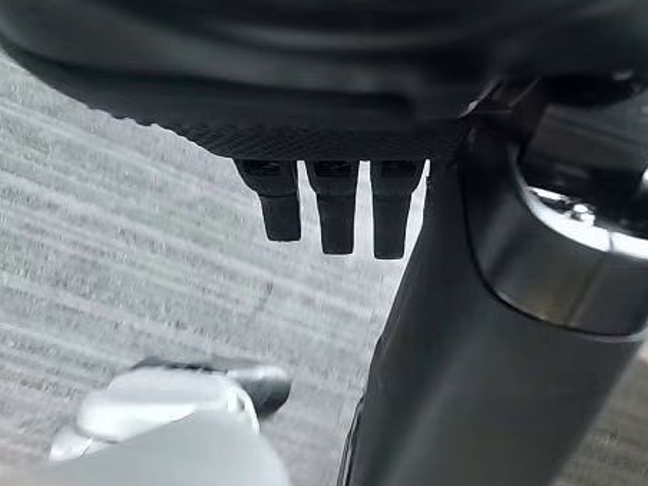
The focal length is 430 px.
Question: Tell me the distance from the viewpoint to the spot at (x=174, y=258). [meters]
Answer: I'd say 0.60 meters.

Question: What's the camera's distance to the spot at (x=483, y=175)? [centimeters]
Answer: About 6 centimeters.

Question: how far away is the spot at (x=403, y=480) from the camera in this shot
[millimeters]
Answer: About 91 millimeters from the camera.

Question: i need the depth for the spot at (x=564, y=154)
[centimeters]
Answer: Estimated at 6 centimeters.

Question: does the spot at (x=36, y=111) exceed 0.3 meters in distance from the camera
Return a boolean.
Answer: true

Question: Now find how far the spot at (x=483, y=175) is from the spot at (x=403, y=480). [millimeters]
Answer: 67 millimeters

